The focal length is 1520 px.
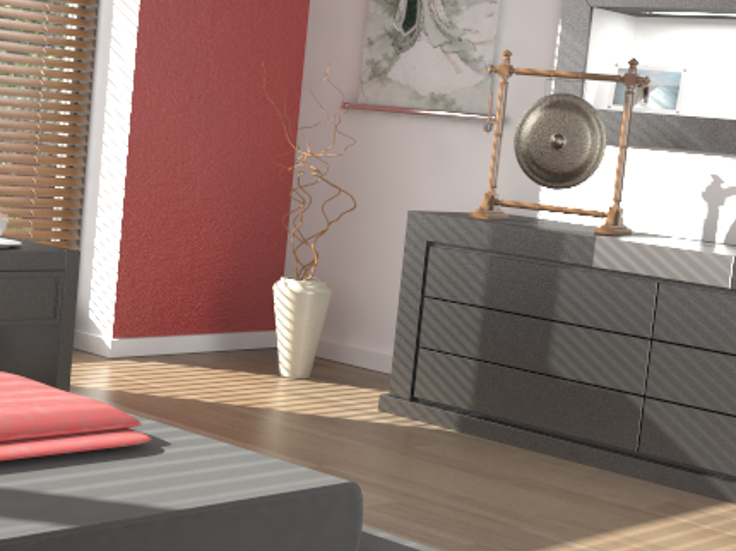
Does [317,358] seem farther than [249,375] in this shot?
Yes

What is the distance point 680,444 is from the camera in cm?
392

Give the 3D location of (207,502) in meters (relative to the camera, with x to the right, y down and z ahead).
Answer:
(-0.22, 0.31, 2.07)

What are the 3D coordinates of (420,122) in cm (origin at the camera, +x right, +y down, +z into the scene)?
(18, -52, 517)

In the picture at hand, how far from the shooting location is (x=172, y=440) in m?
2.43

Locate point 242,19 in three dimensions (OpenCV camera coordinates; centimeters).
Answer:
(-44, -89, 526)

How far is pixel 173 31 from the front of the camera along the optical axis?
16.5 ft

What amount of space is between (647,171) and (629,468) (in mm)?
1034

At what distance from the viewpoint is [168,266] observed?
515cm

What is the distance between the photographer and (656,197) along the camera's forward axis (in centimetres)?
459

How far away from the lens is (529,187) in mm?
4887

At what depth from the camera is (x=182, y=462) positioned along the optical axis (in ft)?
7.49

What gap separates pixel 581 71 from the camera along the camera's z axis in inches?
186

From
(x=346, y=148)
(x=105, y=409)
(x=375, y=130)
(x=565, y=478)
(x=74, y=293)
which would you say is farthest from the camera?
(x=375, y=130)

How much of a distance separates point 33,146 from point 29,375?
3.16ft

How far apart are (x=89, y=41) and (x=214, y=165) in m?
0.60

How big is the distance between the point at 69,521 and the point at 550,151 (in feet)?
9.01

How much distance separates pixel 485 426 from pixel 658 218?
0.86 m

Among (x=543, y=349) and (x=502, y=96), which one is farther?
(x=502, y=96)

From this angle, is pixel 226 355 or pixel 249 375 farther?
pixel 226 355

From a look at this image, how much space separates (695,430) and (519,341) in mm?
579

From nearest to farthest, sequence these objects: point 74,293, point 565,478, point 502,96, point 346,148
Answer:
1. point 565,478
2. point 74,293
3. point 502,96
4. point 346,148

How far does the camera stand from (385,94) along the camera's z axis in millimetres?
5244
